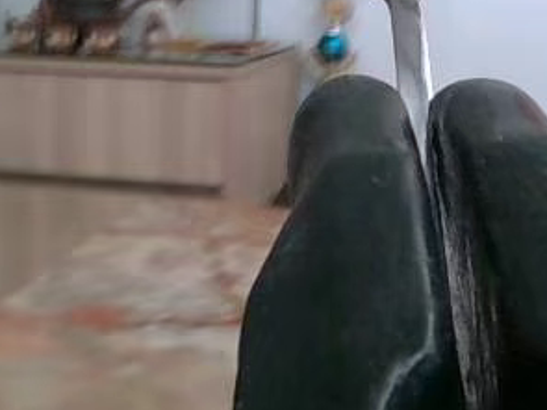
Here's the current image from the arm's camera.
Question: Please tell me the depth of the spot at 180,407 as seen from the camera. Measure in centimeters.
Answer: 49.2 centimeters

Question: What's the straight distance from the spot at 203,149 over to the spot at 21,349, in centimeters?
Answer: 51.0 centimeters

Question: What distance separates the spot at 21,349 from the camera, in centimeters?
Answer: 56.0 centimeters

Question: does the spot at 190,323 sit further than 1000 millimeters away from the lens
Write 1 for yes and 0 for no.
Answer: 0

